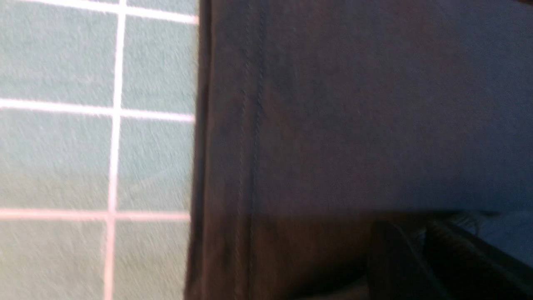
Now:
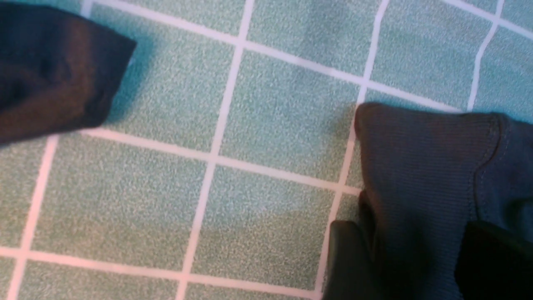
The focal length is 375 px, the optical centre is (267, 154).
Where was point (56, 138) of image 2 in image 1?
out of view
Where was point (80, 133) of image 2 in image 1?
out of view
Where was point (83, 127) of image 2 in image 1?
out of view
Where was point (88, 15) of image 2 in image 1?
out of view
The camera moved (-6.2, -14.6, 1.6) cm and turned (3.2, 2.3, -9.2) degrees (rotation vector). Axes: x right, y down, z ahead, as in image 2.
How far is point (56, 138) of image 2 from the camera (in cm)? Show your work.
In image 1: out of view, so can't triangulate
Depth ~ 11.0 cm
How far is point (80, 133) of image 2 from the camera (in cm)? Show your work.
In image 1: out of view, so can't triangulate
Depth ~ 11.2 cm
